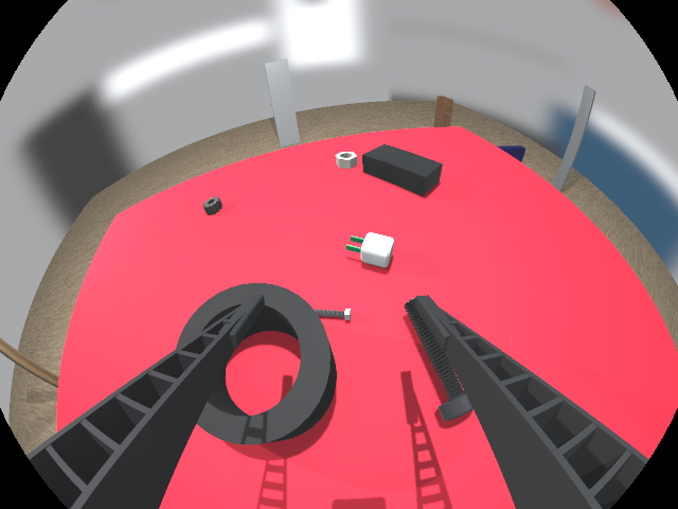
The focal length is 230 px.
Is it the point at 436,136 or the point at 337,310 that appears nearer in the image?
the point at 337,310

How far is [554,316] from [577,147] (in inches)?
101.88

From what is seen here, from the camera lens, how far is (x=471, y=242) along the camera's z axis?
23.6 centimetres

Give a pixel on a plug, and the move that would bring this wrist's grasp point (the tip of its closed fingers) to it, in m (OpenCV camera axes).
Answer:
(374, 248), offset (0.032, -0.029, 0.093)

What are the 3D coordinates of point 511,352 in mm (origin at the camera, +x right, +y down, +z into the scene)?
(149, 85, 149)

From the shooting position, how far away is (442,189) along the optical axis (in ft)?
1.014

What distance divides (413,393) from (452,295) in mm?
97

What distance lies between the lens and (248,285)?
15.9cm

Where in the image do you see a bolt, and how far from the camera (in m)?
(335,313), 0.186 m

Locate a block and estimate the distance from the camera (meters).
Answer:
(403, 169), 0.291 meters

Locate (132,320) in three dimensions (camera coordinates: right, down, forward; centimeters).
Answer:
(-24.5, 7.9, 19.0)

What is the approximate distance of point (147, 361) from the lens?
0.160 meters

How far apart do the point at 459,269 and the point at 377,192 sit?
0.155m

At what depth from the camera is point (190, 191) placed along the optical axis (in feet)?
1.215

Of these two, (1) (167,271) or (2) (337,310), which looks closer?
(2) (337,310)

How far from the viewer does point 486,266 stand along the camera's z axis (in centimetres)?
21.2

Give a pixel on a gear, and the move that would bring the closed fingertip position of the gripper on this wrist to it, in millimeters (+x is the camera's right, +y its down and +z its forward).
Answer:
(213,207), offset (-184, -93, 186)

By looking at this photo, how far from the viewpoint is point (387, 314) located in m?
0.189

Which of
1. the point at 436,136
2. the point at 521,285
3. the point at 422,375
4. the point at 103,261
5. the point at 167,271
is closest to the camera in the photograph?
the point at 422,375

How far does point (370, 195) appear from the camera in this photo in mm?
304

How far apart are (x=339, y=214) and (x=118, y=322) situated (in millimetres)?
322

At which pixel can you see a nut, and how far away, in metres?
[346, 162], 0.352 metres
